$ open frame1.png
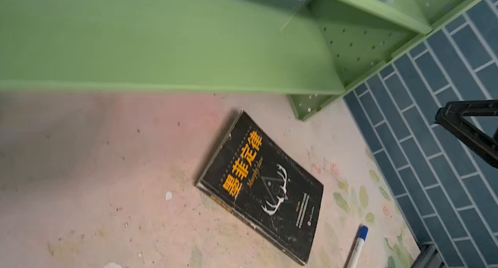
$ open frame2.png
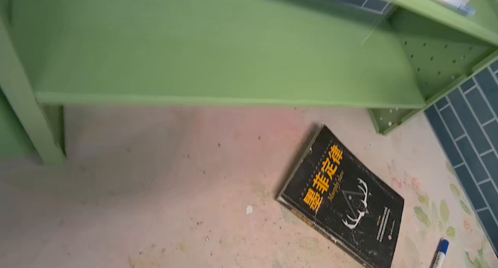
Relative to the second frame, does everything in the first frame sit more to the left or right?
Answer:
left
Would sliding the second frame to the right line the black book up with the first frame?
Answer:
no
